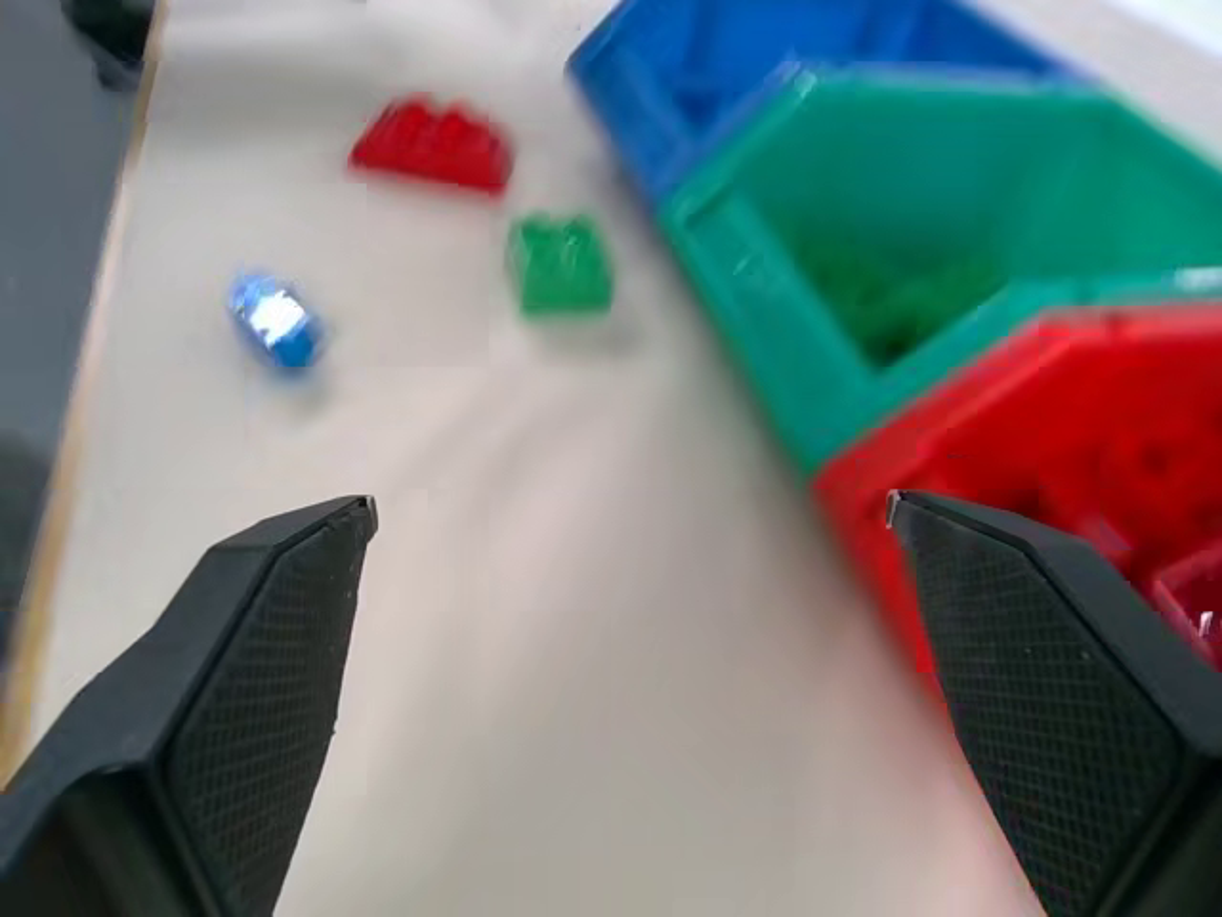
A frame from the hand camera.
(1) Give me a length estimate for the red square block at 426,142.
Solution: 5.6 centimetres, roughly.
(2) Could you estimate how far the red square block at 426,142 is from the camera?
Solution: 29.9 centimetres or so.
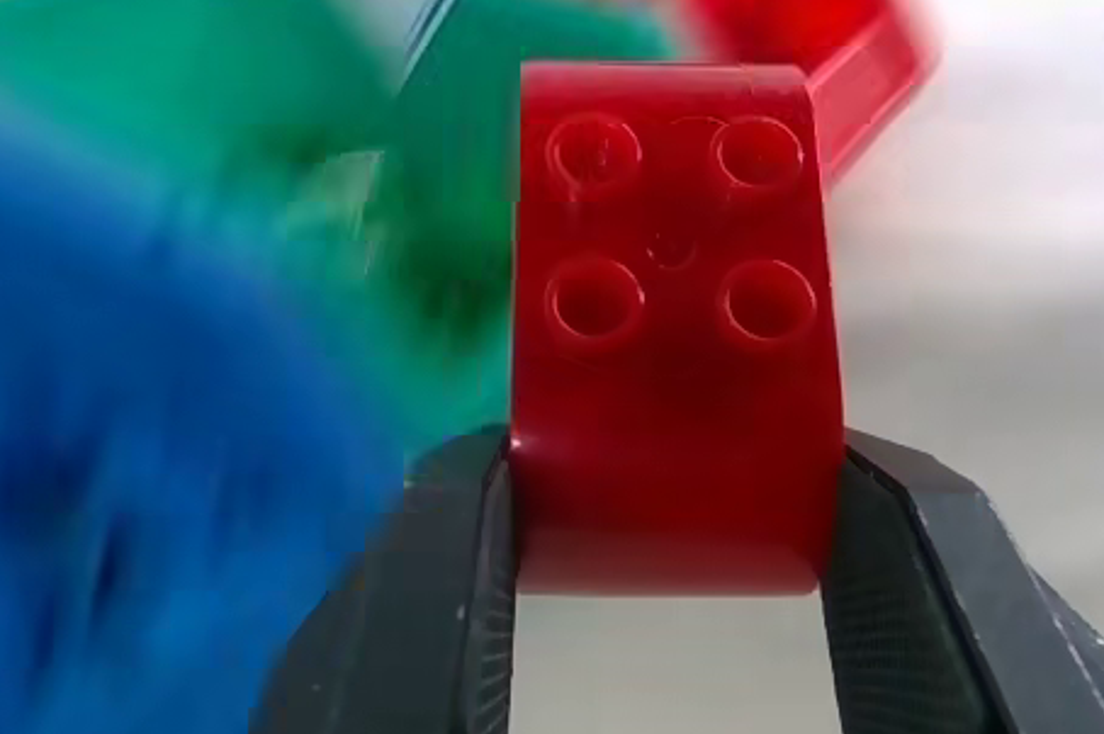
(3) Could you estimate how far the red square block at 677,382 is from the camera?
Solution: 9.2 centimetres or so.
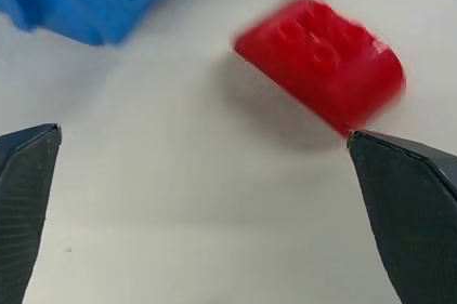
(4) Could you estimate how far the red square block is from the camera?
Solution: 15.8 centimetres or so.
